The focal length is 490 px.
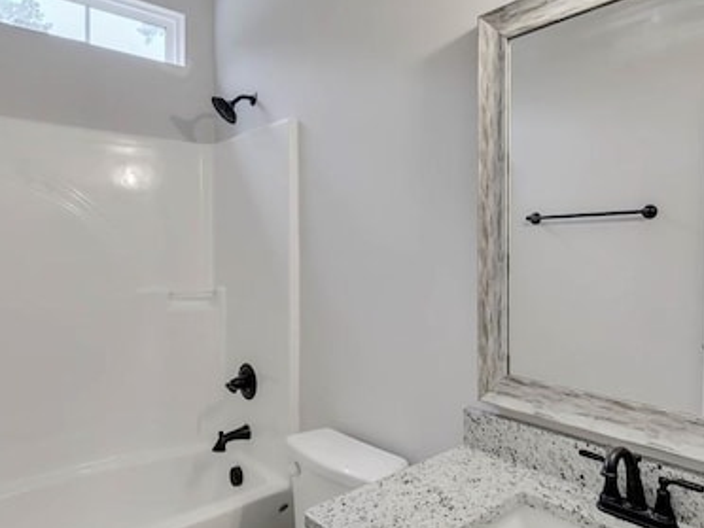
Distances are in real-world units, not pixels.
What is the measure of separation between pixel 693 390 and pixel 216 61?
250 centimetres

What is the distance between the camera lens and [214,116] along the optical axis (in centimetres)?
260

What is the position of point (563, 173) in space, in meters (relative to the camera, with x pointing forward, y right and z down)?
(1.15, 0.51, -0.22)

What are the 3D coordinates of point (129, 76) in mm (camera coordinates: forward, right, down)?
(2385, -1045, -890)

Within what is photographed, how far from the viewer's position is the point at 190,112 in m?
2.55

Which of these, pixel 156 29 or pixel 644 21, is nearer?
pixel 644 21

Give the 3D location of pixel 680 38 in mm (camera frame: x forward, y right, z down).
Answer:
(943, 659, -451)

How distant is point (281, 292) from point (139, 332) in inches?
32.2

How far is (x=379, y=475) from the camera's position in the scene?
4.66 feet

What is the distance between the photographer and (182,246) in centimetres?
253

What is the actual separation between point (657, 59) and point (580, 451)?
846 millimetres

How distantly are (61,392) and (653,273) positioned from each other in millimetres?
2310

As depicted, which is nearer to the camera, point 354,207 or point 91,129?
point 354,207

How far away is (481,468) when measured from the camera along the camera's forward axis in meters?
1.16

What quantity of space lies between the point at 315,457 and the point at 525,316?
2.67 ft

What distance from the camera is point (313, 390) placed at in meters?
1.93

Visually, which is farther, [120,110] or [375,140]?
[120,110]

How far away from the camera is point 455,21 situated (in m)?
1.35

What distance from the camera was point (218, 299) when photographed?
2560 mm

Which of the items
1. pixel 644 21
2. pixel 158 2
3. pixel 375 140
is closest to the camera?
pixel 644 21

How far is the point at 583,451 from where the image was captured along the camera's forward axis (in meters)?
1.04

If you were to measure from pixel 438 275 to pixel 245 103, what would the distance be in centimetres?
142

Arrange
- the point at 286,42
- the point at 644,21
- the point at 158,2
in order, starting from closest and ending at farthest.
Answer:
1. the point at 644,21
2. the point at 286,42
3. the point at 158,2
